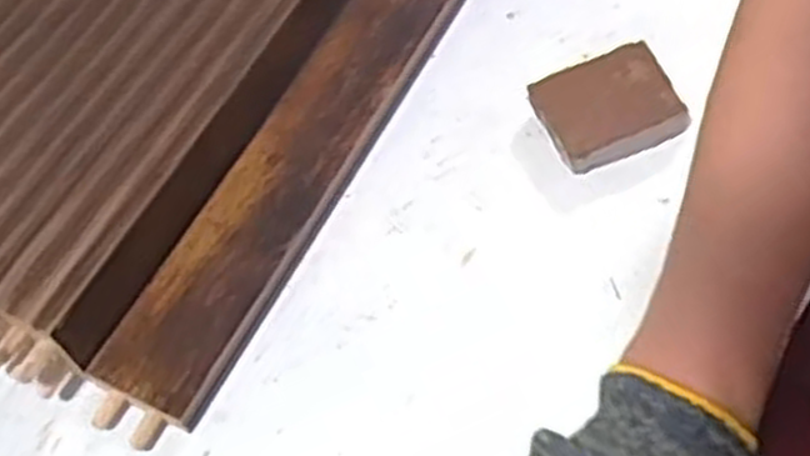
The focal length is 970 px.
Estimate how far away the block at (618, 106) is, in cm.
50.3
